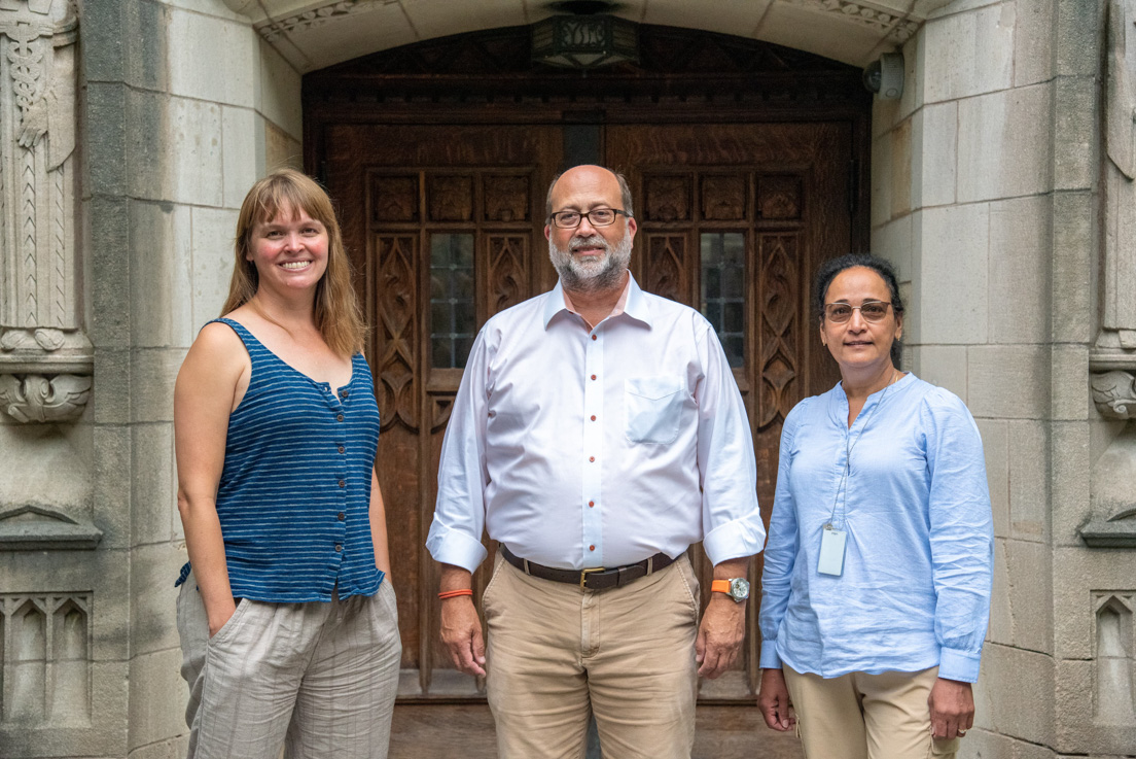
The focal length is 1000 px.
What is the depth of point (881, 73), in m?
3.613
